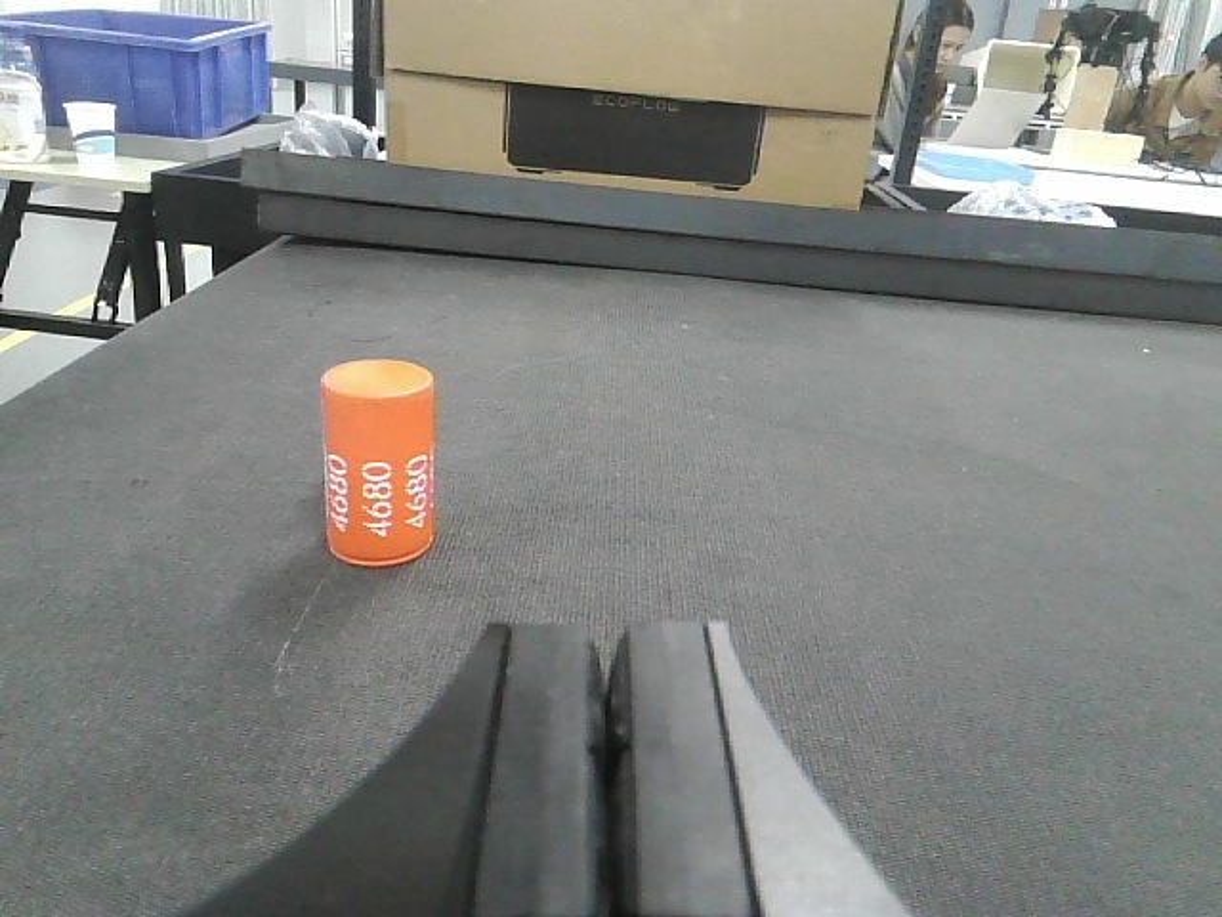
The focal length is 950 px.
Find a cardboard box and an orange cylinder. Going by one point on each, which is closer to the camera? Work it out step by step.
Cardboard box: pixel (640, 85), depth ~ 86.9 cm
Orange cylinder: pixel (379, 463), depth ~ 39.0 cm
Compare the depths: 39.0 < 86.9
Closer to the camera: orange cylinder
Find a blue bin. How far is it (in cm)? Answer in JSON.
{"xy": [136, 73], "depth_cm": 142.2}
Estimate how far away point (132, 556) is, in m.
0.404
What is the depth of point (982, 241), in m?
0.892
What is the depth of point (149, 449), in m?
0.495
